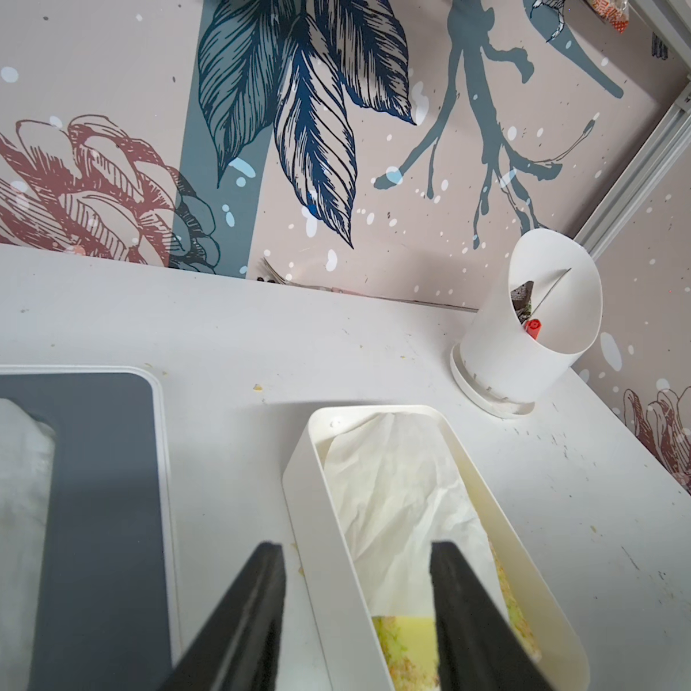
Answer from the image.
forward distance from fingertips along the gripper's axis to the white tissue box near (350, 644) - 1.8in
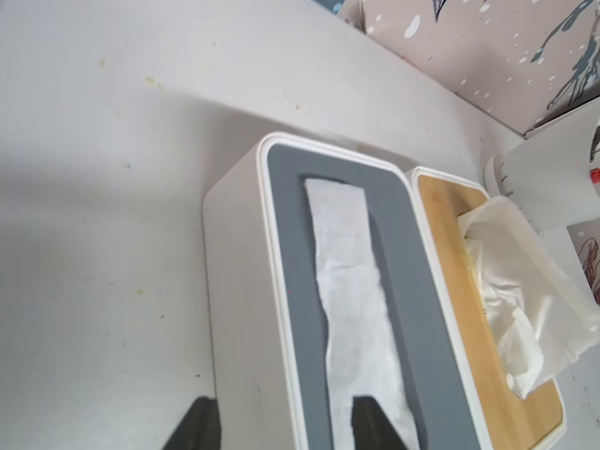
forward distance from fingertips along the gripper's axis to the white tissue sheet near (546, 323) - 3.7in
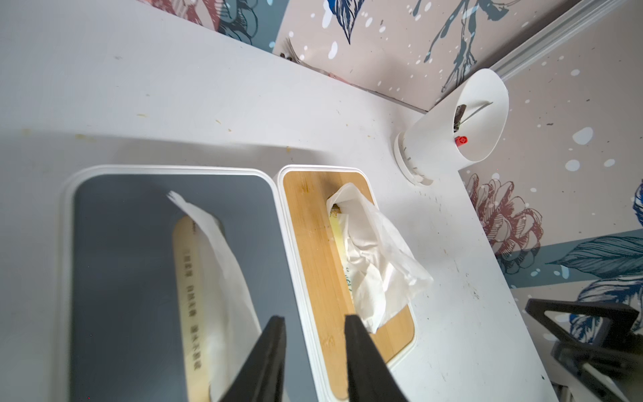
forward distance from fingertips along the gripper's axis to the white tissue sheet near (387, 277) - 3.1in
